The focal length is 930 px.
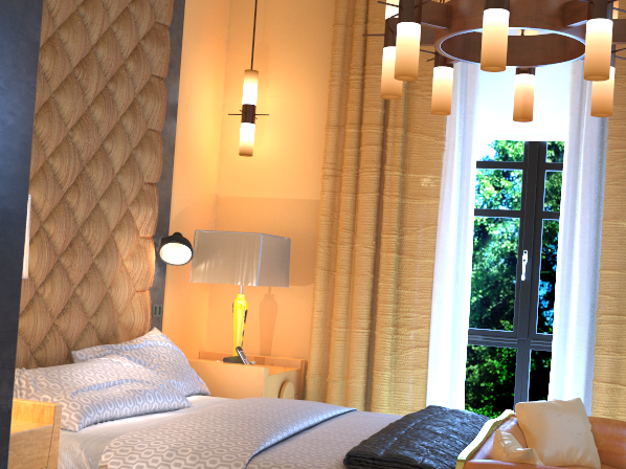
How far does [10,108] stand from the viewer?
2.11 m

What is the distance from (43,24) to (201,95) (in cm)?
177

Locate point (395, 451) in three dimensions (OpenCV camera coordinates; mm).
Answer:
(292, 771, 3273)

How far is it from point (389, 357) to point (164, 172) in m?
1.68

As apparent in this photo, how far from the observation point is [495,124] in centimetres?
573

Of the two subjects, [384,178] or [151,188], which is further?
[384,178]

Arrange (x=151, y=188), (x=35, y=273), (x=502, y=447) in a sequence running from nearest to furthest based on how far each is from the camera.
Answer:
(x=502, y=447) → (x=35, y=273) → (x=151, y=188)

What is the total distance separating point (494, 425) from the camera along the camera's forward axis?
3894 millimetres

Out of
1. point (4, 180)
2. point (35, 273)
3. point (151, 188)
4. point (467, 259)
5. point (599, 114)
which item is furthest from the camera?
point (467, 259)

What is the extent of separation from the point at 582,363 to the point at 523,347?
56 centimetres

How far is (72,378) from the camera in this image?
402 centimetres

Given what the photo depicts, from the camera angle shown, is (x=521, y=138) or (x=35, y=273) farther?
(x=521, y=138)

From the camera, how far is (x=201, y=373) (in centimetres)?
526

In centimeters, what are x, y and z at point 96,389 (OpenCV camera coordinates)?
(-92, 66, 397)

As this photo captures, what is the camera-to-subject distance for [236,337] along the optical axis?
17.9ft

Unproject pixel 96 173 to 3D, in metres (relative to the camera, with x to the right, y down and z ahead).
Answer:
(-1.05, -0.30, 4.57)

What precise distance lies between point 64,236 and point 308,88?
215cm

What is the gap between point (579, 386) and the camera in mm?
5100

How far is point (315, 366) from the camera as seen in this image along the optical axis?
18.3 feet

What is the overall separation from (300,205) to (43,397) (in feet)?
8.09

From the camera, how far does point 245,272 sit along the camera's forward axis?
5216mm

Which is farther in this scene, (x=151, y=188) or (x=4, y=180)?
(x=151, y=188)

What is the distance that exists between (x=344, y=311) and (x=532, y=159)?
148 cm
